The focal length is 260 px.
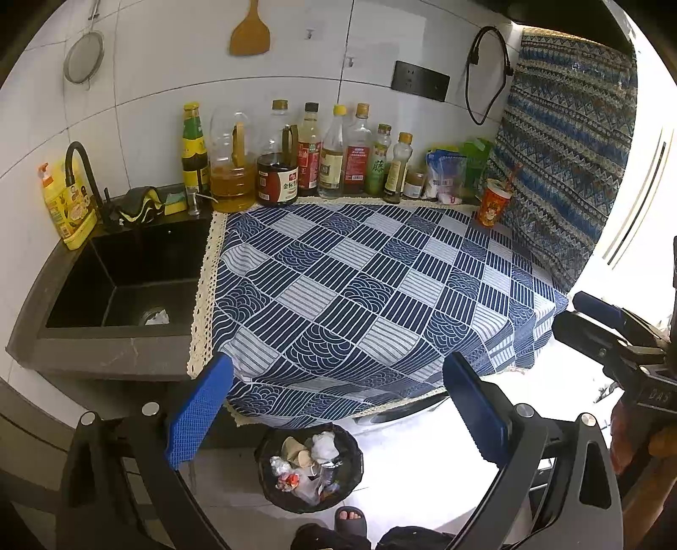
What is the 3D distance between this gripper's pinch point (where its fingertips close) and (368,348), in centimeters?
25.0

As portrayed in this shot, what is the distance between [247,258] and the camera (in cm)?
46.6

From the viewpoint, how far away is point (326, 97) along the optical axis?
53.5 cm

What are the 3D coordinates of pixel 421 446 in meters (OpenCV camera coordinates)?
(0.386, 0.774, 1.016)

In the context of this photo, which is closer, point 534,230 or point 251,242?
point 251,242

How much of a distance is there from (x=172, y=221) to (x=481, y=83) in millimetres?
969

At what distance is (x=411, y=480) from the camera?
0.896 metres

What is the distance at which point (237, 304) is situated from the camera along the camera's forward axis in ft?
1.291

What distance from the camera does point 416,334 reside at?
0.395m

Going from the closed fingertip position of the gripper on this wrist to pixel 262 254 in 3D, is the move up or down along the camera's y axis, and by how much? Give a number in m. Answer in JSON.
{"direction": "up", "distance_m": 0.089}

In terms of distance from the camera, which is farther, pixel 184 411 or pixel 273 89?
pixel 273 89

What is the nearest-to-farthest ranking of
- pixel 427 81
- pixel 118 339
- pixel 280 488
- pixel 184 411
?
pixel 184 411
pixel 118 339
pixel 280 488
pixel 427 81

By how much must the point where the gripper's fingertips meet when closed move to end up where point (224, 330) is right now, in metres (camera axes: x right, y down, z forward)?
(-0.168, 0.036, 0.220)

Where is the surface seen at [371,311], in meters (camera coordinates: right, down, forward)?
(0.052, 0.048, 0.422)

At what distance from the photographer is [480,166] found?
0.736 metres

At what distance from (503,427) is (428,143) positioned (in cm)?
80.6

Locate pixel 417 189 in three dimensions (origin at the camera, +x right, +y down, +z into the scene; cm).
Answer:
(23.3, -27.8, 72.2)

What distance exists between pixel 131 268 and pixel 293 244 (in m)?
0.497

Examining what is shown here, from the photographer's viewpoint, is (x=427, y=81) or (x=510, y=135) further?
(x=510, y=135)

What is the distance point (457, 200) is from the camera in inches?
29.70

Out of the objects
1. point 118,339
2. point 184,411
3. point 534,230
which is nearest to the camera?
point 184,411

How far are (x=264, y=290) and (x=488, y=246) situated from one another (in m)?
0.572

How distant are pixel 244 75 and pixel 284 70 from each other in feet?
0.321

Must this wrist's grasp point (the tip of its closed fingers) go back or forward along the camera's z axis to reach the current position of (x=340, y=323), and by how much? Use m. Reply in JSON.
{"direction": "forward", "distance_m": 0.266}

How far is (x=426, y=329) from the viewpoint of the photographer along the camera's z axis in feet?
1.330

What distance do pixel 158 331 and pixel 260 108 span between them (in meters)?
0.542

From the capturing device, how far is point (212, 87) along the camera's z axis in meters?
0.437
